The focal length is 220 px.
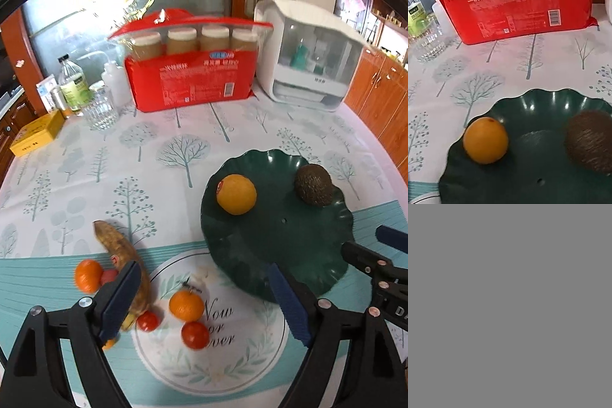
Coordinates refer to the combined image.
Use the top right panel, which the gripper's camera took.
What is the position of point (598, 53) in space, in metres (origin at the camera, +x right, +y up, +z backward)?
(0.151, 0.094, -0.368)

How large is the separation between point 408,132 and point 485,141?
0.20 metres

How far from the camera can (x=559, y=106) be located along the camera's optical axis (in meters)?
0.28

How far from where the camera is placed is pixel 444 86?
16.41 inches

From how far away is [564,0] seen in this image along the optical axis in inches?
15.09

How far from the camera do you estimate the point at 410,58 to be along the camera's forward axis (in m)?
0.57

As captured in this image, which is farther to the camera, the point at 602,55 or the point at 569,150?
the point at 602,55

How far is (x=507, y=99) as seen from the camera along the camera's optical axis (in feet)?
0.99

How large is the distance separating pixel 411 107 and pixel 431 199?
0.687ft

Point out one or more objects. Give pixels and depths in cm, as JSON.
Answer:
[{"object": "yellow-orange orange", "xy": [486, 140], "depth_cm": 23.7}]

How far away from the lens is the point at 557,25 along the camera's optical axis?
1.429ft

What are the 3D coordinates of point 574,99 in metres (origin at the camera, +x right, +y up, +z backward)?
(0.082, 0.005, -0.276)

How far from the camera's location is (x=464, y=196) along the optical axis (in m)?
0.24

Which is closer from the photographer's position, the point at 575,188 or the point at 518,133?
the point at 575,188

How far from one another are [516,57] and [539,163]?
9.09 inches

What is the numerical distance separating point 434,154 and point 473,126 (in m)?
0.11

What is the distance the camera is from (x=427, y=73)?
475 mm

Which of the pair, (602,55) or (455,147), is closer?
(455,147)
